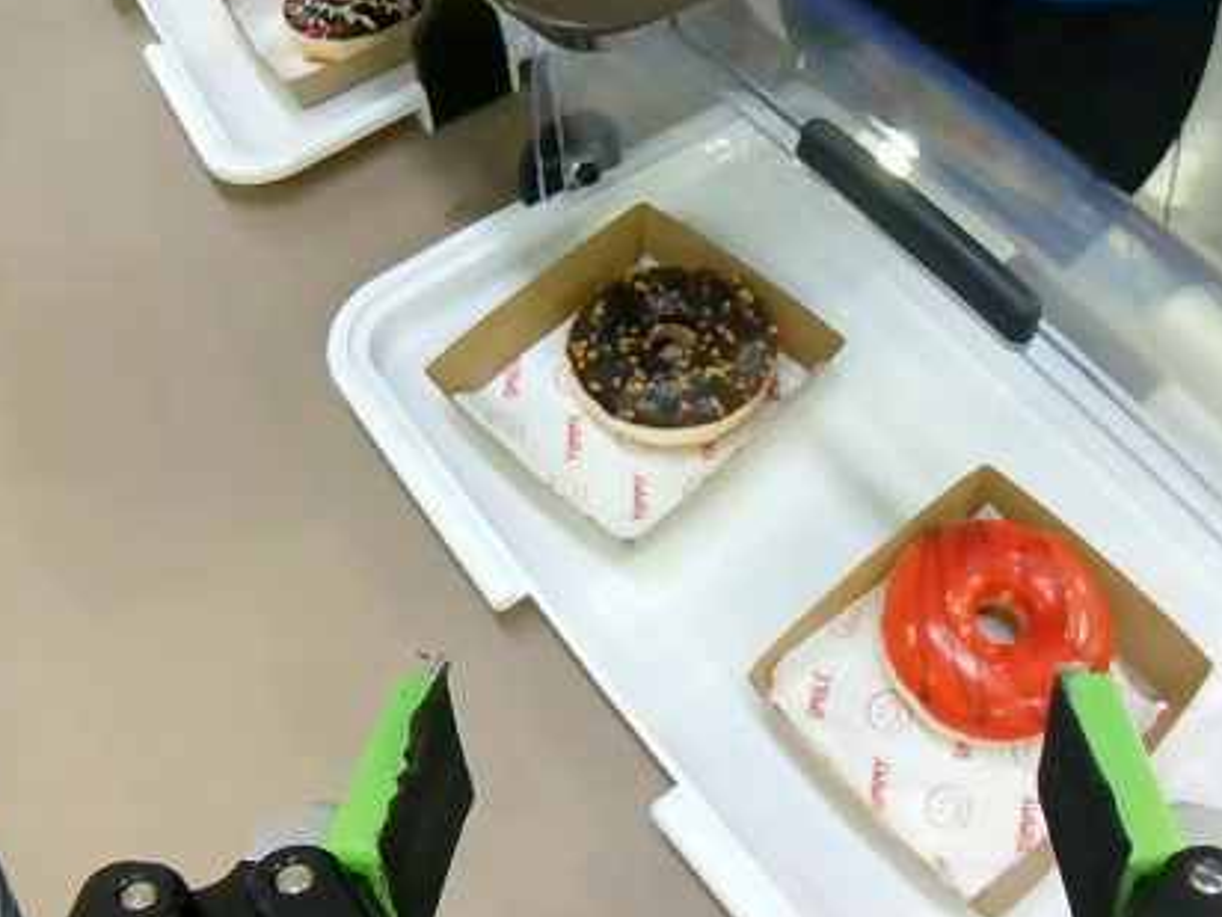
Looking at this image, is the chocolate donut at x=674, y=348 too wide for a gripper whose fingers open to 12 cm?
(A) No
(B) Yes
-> (A) No
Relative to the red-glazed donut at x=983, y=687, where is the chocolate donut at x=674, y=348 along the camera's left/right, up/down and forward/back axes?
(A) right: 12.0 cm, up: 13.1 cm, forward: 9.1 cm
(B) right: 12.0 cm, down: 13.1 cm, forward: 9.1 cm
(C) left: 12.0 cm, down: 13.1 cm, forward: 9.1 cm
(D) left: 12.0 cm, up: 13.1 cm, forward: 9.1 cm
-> (D) left: 12.0 cm, up: 13.1 cm, forward: 9.1 cm
